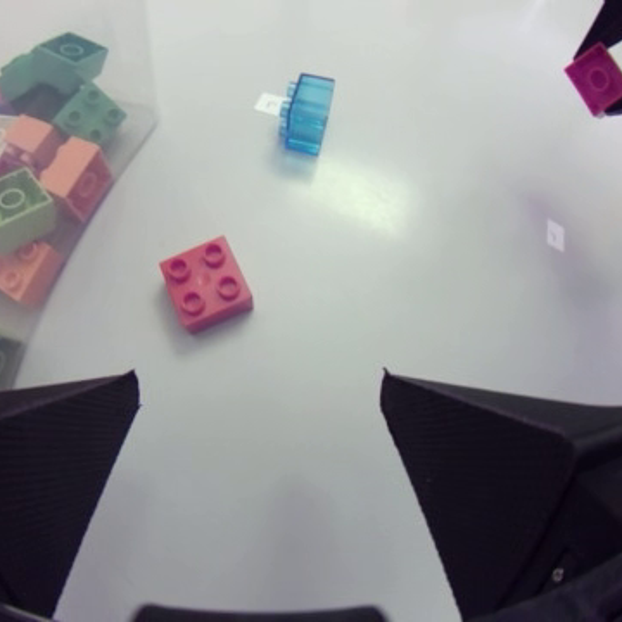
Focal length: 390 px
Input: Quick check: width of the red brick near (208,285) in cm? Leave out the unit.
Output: 3.2
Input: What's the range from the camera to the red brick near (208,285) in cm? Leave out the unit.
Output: 16.3
